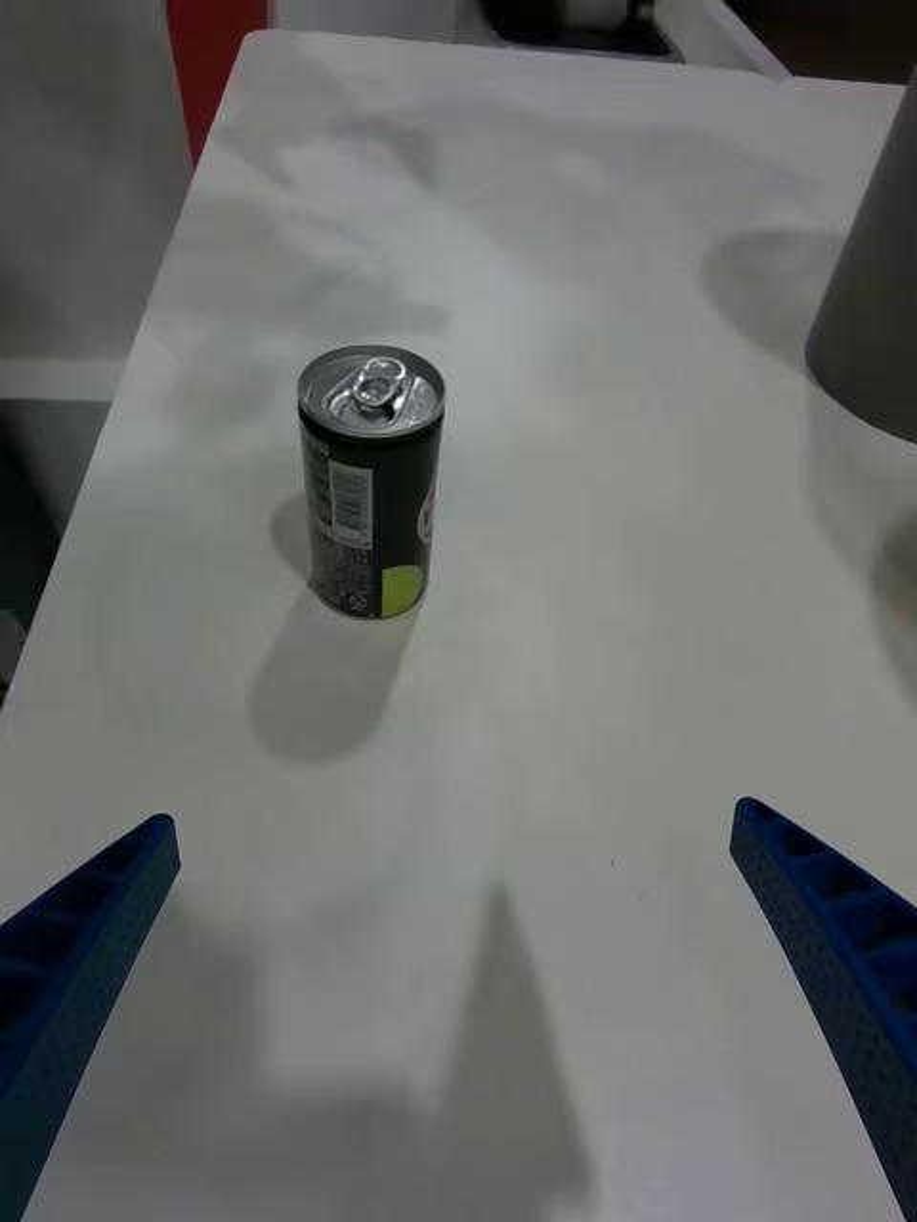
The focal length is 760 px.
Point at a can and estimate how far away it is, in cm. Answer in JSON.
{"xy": [371, 434], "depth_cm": 24.8}
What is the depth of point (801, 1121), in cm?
22.6
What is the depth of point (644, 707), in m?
0.313
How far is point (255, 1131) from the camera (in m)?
0.209
